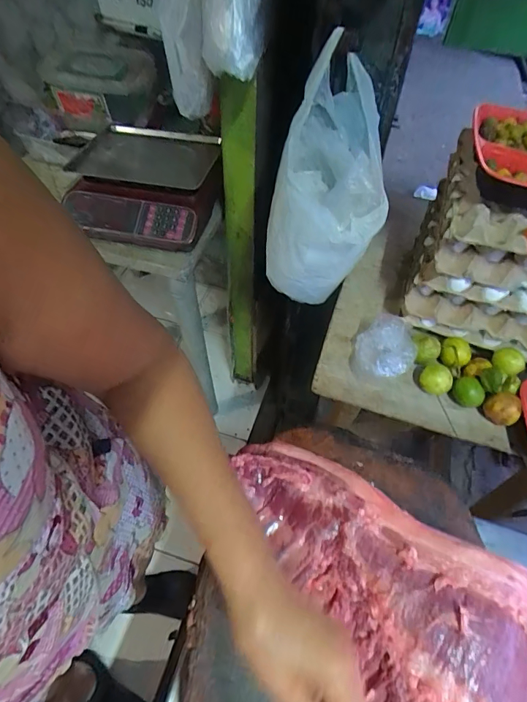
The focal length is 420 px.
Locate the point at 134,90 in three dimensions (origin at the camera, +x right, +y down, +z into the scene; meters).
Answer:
(-0.364, -0.736, 1.157)

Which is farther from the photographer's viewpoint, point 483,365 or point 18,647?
point 483,365

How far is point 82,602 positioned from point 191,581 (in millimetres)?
806

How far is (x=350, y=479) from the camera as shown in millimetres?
531

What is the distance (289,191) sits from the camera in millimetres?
578

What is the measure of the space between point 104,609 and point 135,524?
0.089 meters

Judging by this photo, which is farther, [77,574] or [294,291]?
[294,291]

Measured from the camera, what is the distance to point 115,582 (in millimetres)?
484

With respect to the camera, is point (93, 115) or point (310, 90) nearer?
point (310, 90)

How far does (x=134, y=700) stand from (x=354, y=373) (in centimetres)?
98.2

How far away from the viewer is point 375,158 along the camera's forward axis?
2.017ft

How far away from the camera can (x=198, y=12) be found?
22.94 inches

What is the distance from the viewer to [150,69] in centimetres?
112.2

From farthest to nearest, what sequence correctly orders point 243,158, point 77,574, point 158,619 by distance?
1. point 158,619
2. point 243,158
3. point 77,574

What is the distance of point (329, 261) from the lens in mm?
614

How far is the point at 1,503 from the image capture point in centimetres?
21.9

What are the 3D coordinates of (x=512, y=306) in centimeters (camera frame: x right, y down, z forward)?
(34.4, -6.2, 56.6)

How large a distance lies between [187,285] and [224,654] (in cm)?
68.5

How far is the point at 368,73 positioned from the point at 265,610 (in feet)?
2.219

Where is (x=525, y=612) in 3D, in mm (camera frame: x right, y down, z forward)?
(270, 268, 431)

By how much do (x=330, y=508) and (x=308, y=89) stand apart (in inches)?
22.57

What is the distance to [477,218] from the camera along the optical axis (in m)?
0.517

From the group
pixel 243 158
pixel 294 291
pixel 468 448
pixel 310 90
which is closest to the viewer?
pixel 310 90
